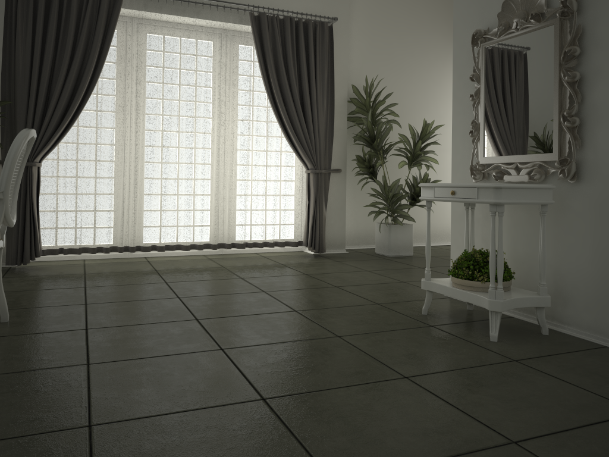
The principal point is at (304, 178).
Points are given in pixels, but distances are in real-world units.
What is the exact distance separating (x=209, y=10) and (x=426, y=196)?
3.40m

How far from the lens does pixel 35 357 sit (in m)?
2.33

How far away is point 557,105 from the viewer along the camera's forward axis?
113 inches

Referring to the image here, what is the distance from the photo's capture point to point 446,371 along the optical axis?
2235 mm

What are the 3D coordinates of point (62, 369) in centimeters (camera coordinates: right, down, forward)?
(-101, 79, 219)

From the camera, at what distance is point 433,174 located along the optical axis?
7005 mm

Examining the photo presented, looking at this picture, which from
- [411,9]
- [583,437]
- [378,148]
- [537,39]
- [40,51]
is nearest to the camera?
[583,437]

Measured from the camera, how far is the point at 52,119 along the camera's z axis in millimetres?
4665

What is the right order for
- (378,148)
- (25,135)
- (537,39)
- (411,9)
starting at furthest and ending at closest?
1. (411,9)
2. (378,148)
3. (537,39)
4. (25,135)

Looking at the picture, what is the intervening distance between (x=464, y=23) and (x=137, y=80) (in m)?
3.14

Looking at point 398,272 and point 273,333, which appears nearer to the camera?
point 273,333

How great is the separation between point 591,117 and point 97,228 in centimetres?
422

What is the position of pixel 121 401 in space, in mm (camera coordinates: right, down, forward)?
(-654, 795, 1877)

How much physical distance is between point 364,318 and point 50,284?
8.06ft

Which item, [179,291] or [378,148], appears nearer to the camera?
[179,291]

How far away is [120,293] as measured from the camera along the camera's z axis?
371cm

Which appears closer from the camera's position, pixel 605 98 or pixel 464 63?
pixel 605 98

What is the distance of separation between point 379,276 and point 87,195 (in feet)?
9.41

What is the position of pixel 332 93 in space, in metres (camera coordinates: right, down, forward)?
(0.31, -0.95, 5.88)

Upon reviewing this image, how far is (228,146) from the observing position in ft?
18.3

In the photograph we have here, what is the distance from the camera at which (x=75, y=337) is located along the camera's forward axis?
2.63 m

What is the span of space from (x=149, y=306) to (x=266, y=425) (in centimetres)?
182

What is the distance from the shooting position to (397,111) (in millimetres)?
6789
